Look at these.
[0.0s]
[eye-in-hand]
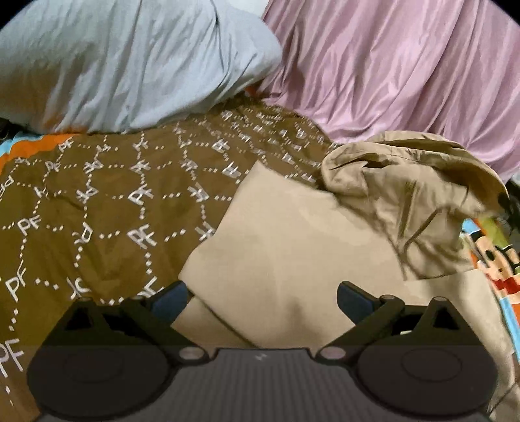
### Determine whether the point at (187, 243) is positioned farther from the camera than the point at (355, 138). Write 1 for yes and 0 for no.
0

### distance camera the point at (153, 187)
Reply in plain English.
27.8 cm.

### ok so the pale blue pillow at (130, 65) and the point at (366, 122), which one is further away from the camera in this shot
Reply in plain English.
I'd go with the point at (366, 122).

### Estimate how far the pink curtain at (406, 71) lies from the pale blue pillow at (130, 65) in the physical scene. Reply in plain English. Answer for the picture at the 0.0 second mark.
That's roughly 93.5 cm.

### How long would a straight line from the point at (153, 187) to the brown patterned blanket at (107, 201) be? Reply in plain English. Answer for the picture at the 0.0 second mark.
~6.4 cm

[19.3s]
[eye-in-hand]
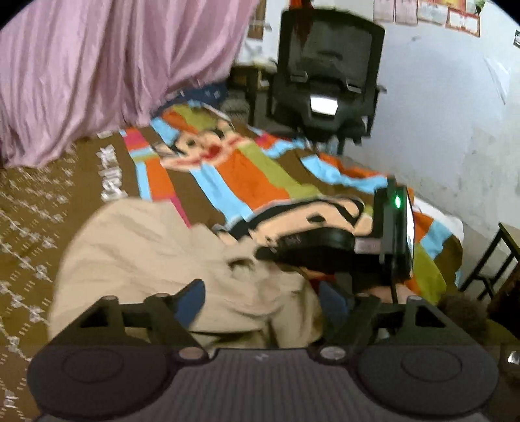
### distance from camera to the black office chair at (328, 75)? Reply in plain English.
Approximately 84.9 cm.

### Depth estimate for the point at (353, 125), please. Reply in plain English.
Estimated at 100.8 cm.

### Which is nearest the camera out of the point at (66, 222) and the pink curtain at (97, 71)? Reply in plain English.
The point at (66, 222) is the nearer one.

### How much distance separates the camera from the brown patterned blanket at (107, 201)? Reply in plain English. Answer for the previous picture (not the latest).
Around 23.2 cm.

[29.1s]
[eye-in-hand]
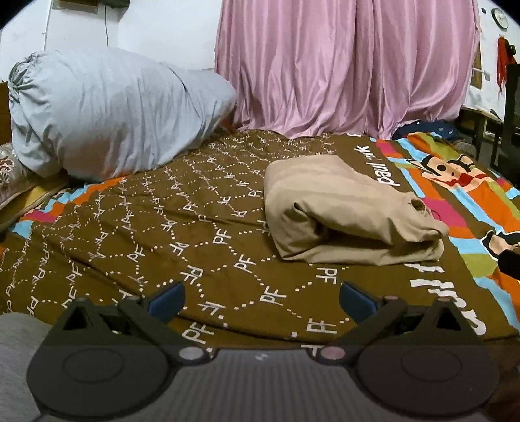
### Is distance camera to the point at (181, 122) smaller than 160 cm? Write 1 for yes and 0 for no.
1

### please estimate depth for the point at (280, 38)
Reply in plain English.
The depth is 102.1 cm.

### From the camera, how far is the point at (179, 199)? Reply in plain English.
It's roughly 49.3 cm from the lens.

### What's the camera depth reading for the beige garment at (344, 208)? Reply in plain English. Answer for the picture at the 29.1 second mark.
About 26.9 cm.

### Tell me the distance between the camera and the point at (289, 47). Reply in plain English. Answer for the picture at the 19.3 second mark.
Close to 82.9 cm.

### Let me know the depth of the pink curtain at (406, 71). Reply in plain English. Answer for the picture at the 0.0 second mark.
About 67.6 cm from the camera.

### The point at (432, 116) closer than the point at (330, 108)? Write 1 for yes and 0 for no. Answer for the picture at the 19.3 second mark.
0

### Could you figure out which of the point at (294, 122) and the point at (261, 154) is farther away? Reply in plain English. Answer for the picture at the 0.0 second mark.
the point at (294, 122)

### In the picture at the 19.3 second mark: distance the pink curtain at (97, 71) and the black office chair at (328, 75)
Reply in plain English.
Best guess: 110.7 cm.

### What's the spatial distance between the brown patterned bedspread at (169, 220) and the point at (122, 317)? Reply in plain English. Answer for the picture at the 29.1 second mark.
Around 35.4 cm, point to point.

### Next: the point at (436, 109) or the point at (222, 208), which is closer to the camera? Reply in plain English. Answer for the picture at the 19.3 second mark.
It's the point at (222, 208).

